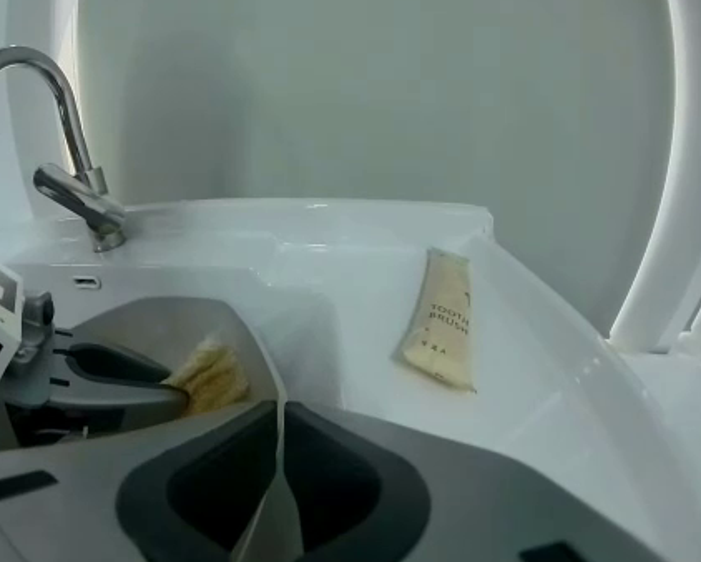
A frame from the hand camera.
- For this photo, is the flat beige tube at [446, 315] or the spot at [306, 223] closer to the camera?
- The flat beige tube at [446, 315].
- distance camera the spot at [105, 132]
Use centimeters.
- Approximately 29.2 cm.
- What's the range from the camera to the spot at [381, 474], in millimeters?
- Approximately 56 mm.
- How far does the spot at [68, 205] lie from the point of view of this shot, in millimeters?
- Approximately 142 mm.
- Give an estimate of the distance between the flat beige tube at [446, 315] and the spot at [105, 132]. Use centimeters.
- Approximately 62.8 cm.
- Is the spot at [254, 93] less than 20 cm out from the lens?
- No.
